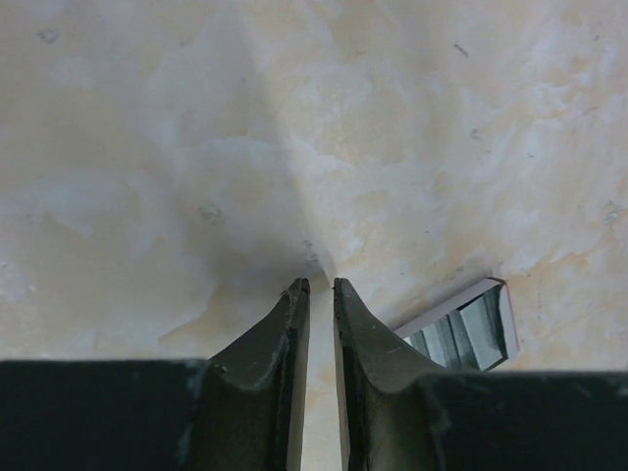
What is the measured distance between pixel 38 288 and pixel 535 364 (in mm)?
217

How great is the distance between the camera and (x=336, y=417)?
175 millimetres

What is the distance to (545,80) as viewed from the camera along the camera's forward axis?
6.55 inches

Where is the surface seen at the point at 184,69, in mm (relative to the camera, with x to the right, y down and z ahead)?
(-37, -48, 122)

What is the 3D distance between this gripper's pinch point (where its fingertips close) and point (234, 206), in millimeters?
42

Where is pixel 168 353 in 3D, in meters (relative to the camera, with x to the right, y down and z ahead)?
(-0.049, 0.040, 0.143)

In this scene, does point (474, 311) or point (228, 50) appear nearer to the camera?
point (228, 50)

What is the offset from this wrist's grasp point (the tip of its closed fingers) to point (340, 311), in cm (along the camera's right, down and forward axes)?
(0.6, 0.2, -2.8)

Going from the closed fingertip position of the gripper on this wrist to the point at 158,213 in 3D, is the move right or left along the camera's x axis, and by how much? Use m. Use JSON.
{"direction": "left", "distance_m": 0.050}

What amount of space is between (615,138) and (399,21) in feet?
0.400

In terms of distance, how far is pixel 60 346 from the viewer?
131mm

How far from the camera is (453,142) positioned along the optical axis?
15.9 centimetres

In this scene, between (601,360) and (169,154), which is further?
(601,360)

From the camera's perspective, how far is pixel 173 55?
0.120 m

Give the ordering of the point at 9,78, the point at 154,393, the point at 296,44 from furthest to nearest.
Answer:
the point at 296,44 > the point at 9,78 > the point at 154,393

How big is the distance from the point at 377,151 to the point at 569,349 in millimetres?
158

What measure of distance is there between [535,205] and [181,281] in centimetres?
14.9

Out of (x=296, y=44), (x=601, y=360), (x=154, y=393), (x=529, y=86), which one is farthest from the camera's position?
(x=601, y=360)

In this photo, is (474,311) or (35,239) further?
(474,311)

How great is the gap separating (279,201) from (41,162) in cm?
6.9

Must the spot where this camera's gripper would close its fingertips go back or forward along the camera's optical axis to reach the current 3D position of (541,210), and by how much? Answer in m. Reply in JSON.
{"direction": "forward", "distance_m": 0.035}

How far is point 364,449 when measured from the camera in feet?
0.218

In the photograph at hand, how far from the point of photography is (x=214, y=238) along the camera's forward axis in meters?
0.138

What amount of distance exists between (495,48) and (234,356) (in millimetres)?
144

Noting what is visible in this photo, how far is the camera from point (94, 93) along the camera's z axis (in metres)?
0.116

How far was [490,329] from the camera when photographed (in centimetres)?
18.0

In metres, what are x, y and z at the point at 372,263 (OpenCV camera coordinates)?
(0.022, 0.011, 0.161)
